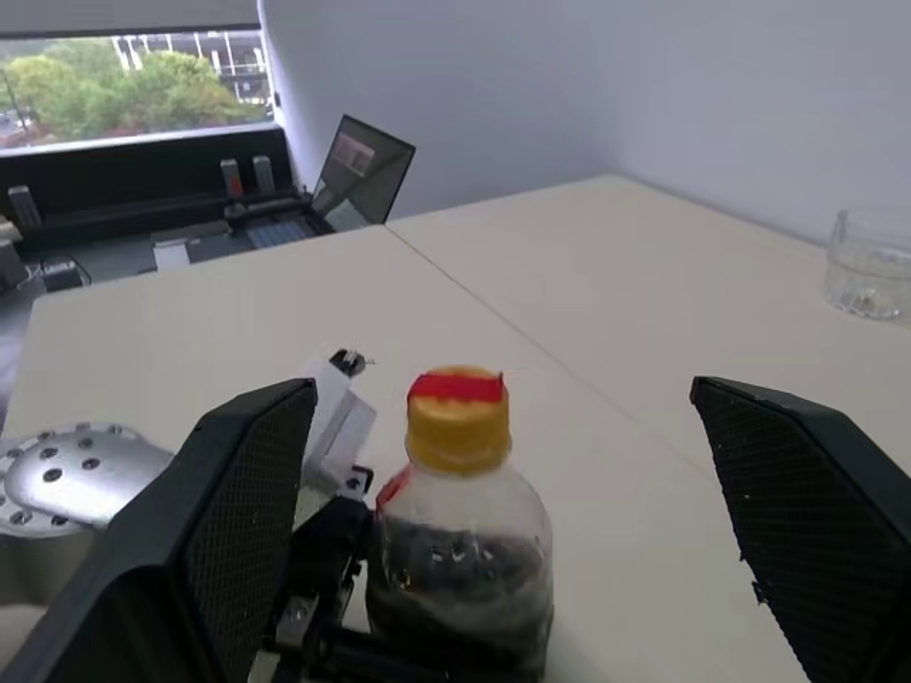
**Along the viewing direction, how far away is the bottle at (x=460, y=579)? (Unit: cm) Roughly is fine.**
~17 centimeters

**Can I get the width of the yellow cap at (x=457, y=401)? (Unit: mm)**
~28 millimeters

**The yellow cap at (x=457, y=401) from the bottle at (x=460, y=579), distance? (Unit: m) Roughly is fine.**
~0.06 meters

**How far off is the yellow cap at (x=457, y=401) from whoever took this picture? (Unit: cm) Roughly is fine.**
~16 centimeters

